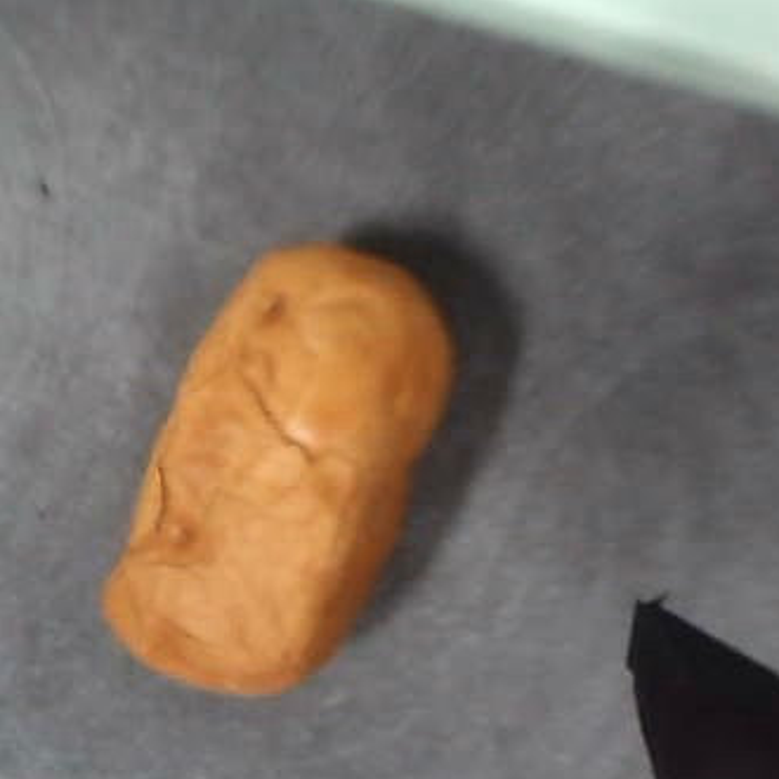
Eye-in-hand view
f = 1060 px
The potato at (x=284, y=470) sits 7 centimeters from the gripper's fingertips.
